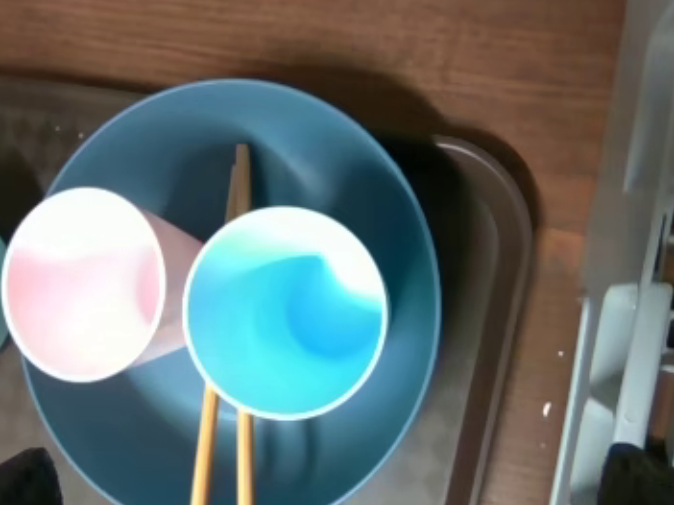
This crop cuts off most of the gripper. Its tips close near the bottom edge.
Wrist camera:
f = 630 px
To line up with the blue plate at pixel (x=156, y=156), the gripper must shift left.
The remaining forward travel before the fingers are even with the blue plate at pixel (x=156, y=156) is 23.7 cm.
